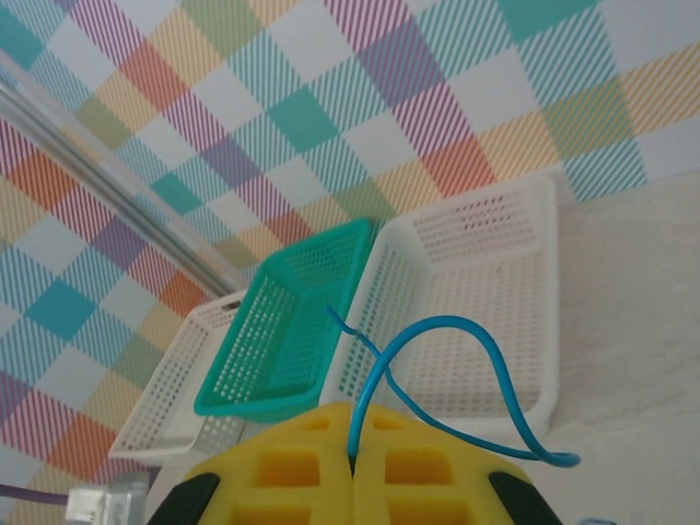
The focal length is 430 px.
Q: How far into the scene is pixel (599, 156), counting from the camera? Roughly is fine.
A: approximately 566 mm
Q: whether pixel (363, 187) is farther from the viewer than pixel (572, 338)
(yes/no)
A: yes
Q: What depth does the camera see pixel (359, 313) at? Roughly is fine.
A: approximately 583 mm
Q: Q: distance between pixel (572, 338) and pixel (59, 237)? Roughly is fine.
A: approximately 862 mm
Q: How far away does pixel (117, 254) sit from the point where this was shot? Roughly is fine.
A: approximately 878 mm
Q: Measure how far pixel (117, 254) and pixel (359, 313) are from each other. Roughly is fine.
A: approximately 576 mm
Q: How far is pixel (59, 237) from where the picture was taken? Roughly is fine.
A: approximately 797 mm
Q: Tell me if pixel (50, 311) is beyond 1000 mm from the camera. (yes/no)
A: no
